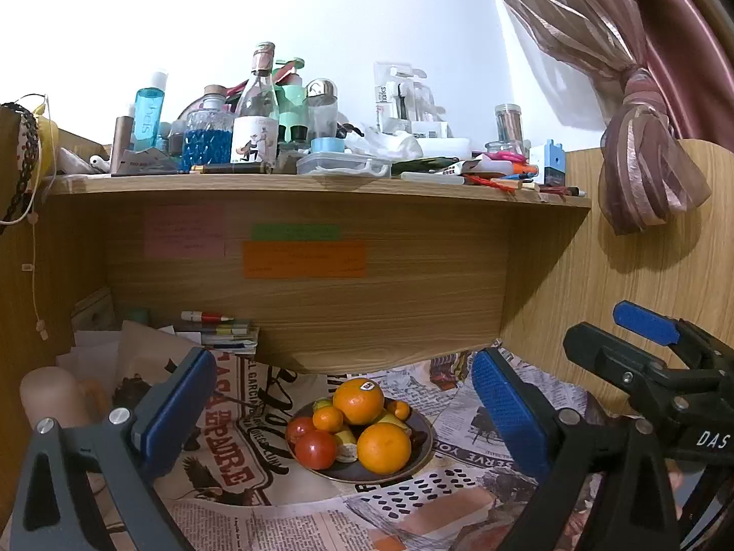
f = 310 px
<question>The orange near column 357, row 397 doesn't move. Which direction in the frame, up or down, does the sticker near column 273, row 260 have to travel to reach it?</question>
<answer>down</answer>
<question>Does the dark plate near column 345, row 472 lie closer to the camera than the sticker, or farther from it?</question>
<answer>closer</answer>
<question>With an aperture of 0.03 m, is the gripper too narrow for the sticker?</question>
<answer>Yes.</answer>
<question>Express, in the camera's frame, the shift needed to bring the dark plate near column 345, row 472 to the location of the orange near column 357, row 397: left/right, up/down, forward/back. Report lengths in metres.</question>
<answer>right by 0.015; up by 0.079; forward by 0.058</answer>
